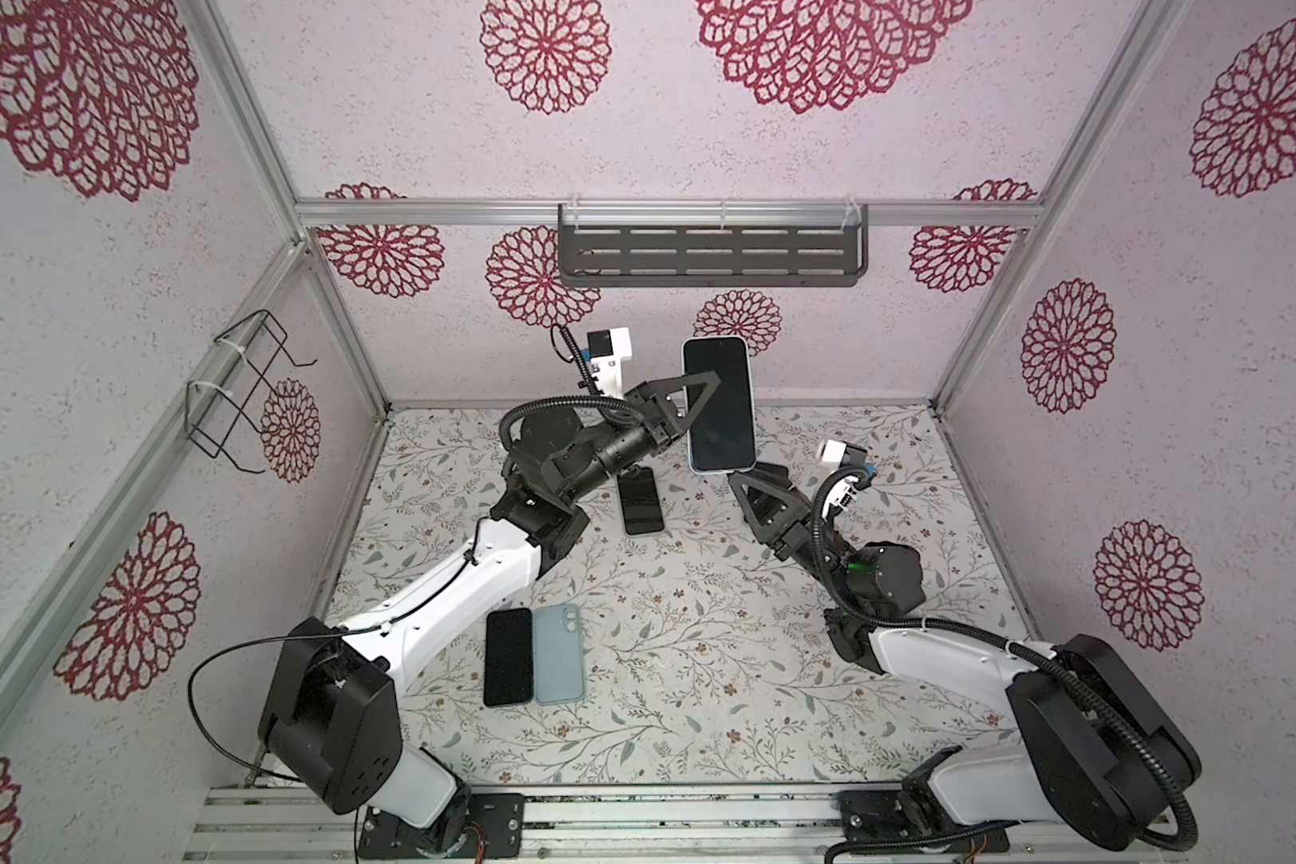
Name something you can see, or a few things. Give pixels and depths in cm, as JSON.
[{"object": "black phone removed from case", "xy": [509, 634], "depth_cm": 91.0}, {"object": "black phone", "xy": [641, 506], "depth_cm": 106.4}]
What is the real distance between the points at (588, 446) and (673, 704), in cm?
48.1
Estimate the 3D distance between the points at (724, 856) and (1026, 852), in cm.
37.9
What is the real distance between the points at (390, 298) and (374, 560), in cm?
47.0
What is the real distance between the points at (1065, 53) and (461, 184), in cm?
86.0
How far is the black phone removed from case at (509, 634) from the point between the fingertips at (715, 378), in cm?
52.3
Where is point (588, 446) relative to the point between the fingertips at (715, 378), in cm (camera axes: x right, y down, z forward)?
-13.1, 7.7, -8.4
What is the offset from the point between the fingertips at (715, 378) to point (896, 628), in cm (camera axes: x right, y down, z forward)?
18.1, 26.2, -3.9
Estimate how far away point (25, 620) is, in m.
0.537
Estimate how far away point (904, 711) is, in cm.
85.4
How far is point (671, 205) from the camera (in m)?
0.930
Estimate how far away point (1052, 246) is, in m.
0.964
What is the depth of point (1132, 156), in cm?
80.8
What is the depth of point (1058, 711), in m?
0.446
